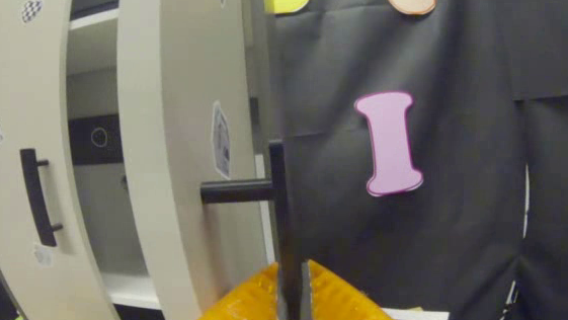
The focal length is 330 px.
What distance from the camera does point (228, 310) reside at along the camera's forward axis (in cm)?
10.0

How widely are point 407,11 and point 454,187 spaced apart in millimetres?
608

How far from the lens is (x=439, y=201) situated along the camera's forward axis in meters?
0.878

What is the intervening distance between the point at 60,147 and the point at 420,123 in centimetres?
83.4

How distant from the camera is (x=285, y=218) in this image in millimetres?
118

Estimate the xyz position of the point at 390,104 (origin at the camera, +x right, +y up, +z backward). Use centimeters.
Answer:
(29.1, 16.8, -84.2)

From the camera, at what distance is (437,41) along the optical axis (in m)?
0.808

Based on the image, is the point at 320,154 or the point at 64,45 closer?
the point at 64,45

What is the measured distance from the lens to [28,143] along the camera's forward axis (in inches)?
13.39

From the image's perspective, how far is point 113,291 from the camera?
43.3 centimetres

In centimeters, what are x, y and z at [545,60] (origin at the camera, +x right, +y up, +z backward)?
(73.8, 30.4, -65.4)

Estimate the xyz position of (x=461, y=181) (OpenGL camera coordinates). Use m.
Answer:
(0.526, -0.081, -0.865)

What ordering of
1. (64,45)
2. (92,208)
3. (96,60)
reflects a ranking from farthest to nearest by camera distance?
(92,208) > (96,60) > (64,45)

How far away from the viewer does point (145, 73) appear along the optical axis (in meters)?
0.087

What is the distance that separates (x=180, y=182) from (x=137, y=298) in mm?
435

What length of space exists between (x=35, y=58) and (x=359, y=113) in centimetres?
76.5

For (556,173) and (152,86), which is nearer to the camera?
(152,86)

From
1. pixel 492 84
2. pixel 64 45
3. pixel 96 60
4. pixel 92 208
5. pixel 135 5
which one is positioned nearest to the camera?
pixel 135 5

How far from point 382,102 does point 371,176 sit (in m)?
0.233

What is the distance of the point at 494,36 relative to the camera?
795mm

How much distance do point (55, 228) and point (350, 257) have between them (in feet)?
2.604

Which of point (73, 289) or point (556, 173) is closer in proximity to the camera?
point (73, 289)

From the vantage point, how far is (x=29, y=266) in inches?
14.63
